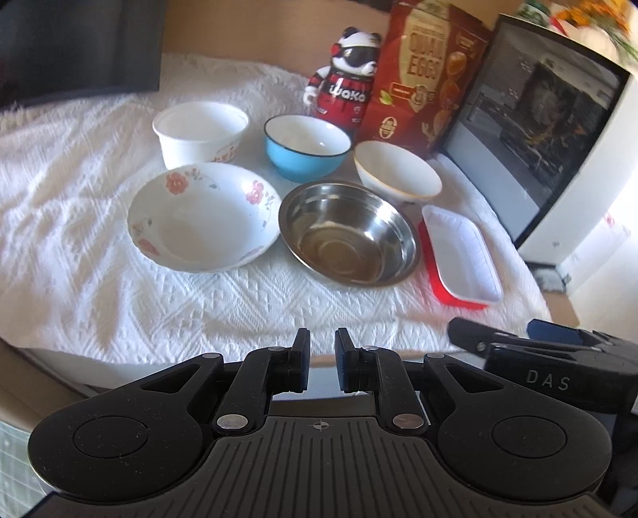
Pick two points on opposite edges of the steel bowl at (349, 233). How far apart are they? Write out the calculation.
Physical span ≈ 16.9 cm
Opposite edges: (284, 198), (413, 271)
Span in the image = √((413 − 284)² + (271 − 198)²) = 148 px
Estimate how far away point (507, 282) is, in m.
0.43
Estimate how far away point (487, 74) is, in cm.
48.1
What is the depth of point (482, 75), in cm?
49.6
